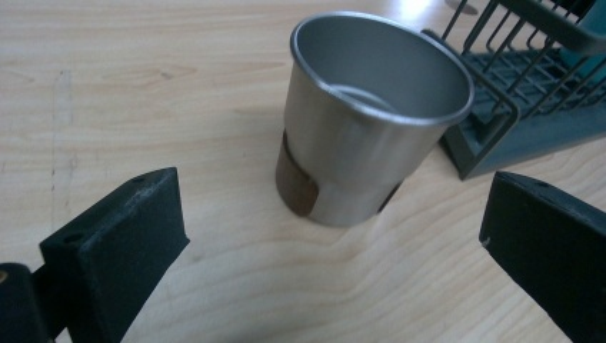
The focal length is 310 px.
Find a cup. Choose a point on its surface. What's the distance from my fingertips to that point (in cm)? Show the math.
Where the fingertips would meet: at (329, 192), depth ≈ 11.4 cm
Cup: at (372, 122), depth ≈ 10.6 cm
Forward = object depth − fingertip depth = 10.6 − 11.4 = -0.8 cm
Right of the fingertips ≈ 1.4 cm
Down from the fingertips ≈ -2.4 cm
Total distance = √(forward² + right² + down²) = √((-0.8)² + 1.4² + (-2.4)²) = 2.9 cm
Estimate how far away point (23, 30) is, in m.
0.224
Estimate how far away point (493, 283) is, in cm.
16.8
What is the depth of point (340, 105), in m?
0.106
